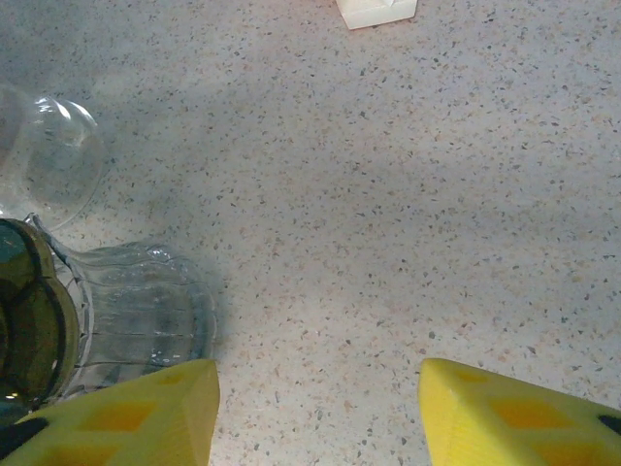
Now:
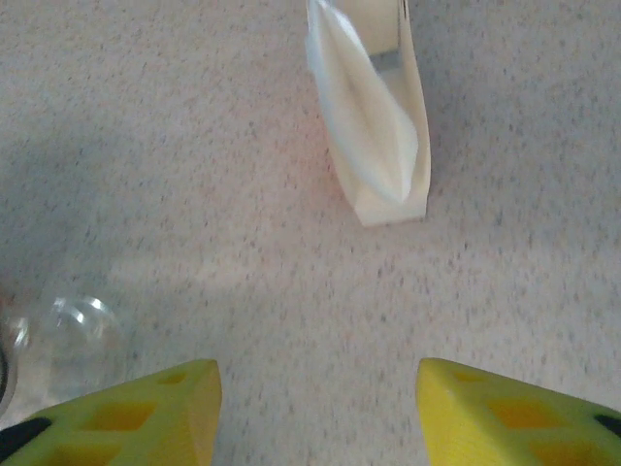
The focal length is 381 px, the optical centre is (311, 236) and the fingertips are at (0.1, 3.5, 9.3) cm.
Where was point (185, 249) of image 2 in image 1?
[170, 61]
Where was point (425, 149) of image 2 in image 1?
out of view
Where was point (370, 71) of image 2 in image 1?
out of view
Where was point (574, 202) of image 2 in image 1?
out of view
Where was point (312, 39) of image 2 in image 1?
out of view
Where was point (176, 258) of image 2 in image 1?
[159, 70]
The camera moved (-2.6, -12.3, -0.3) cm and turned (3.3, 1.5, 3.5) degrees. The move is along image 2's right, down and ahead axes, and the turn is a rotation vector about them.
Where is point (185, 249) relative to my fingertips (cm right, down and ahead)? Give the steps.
Match in image 1: (170, 61)
Lens distortion: small
With the camera's turn undone = (170, 61) rotated by (-3.3, -1.5, -3.5) degrees = (152, 94)
Parallax in y = 94 − 249 = -155 px
Pixels from centre = 94 − 236 = -142 px
Depth = (focal length × move down − pixels from centre × move ahead) / parallax = (381 × (-12.3) − (-142) × (-0.3)) / (-155) = (-4686.3 − 42.6) / (-155) = -4728.9 / (-155) = 30.5 cm
Right of the camera = (x − centre x) × depth / focal length = (185 − 311) × 30.5 / 381 = -10.1 cm
Down from the camera = (y − centre y) × depth / focal length = (249 − 236) × 30.5 / 381 = 1.0 cm
Offset = (right, down, depth) − fingertips = (-10.1, 1.0, 30.5) − (0.1, 3.5, 9.3) = (-10.2, -2.5, 21.2) cm
Between the fingers? no
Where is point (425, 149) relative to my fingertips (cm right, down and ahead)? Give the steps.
Match in image 1: out of view, so can't triangulate
Estimated depth ≈ 22.9 cm
Right of the camera = (x − centre x) × depth / focal length = (425 − 311) × 22.9 / 381 = 6.9 cm
Down from the camera = (y − centre y) × depth / focal length = (149 − 236) × 22.9 / 381 = -5.2 cm
Offset = (right, down, depth) − fingertips = (6.9, -5.2, 22.9) − (0.1, 3.5, 9.3) = (6.8, -8.7, 13.6) cm
Between the fingers? no
